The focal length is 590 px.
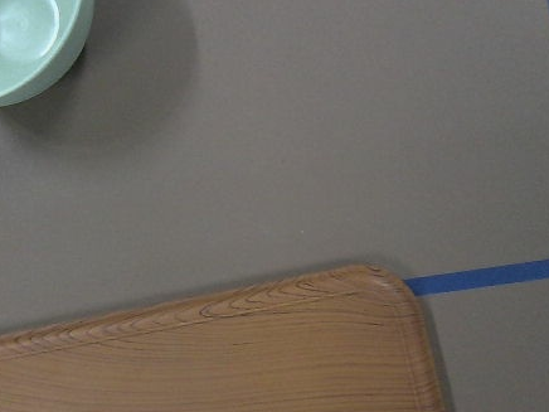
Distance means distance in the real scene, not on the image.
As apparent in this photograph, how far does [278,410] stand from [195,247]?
0.103 metres

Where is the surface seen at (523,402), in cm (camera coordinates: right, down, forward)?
(13.2, 10.4, 31.7)

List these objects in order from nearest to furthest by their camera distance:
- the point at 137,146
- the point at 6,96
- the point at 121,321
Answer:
1. the point at 6,96
2. the point at 121,321
3. the point at 137,146

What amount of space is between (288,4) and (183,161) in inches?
4.46

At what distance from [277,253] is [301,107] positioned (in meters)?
0.087

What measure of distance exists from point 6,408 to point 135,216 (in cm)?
13.6

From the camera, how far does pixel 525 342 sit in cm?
32.1

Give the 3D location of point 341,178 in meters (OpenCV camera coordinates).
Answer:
(0.038, -0.016, 0.340)

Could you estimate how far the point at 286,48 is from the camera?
1.156 feet

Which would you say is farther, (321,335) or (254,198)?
(254,198)

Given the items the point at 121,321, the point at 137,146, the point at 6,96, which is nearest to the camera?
the point at 6,96

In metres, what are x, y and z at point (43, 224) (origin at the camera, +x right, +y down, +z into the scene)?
(-0.144, 0.012, 0.355)

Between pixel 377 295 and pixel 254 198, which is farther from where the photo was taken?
pixel 254 198

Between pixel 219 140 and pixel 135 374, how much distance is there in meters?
0.145

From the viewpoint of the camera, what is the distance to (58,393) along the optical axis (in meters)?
0.328

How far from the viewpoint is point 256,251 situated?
0.340m

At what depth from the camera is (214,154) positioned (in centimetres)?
35.0

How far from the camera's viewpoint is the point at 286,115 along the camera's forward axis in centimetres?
34.8

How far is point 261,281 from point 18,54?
0.687 feet

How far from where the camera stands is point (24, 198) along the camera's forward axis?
359 millimetres

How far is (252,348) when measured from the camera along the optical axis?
319 millimetres

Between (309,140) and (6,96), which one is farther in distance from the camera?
(309,140)

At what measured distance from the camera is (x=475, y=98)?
1.108ft
